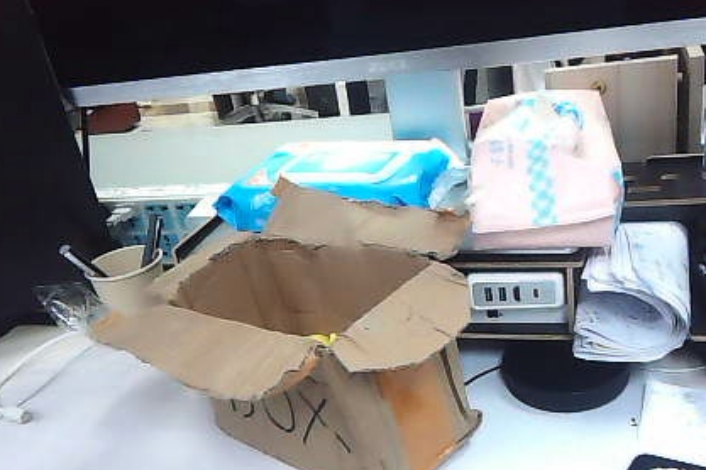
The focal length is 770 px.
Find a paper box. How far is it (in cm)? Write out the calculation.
Pixel: (315, 283)
Edges: (232, 244), (478, 420)
Size in the image = sqrt((478 - 232)**2 + (420 - 244)**2) = 302 px
Physical size ~ 24.3 cm
Depth = focal length * physical size / size in the image = 770 * 24.3 / 302 = 62.0 cm
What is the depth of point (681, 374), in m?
0.611
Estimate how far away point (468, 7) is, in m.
0.580
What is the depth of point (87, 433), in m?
0.669
